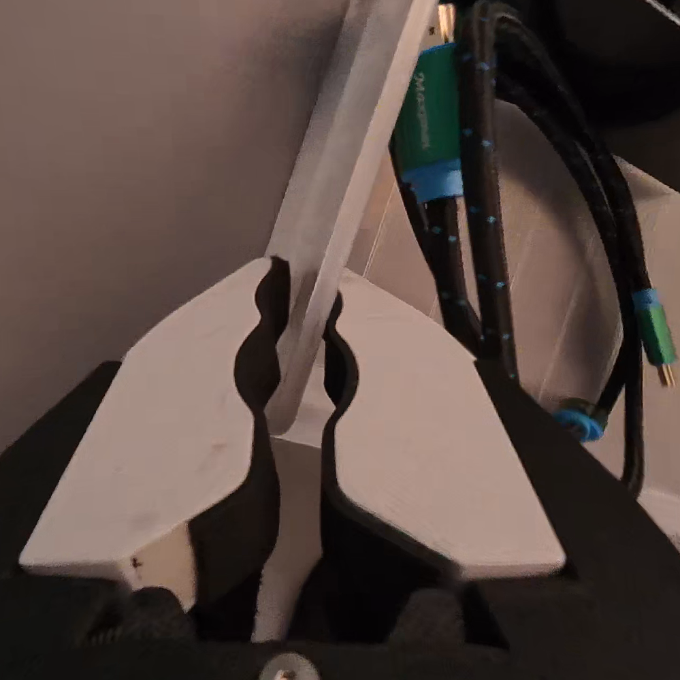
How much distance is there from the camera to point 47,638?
5.7cm

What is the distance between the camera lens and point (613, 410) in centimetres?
26.5

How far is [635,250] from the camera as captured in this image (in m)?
0.219

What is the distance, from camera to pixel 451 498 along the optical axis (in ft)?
0.242

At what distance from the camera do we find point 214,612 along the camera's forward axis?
0.211 meters

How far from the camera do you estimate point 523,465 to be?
0.079 meters

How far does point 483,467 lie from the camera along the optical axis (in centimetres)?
7.8

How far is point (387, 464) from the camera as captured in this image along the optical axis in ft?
0.255
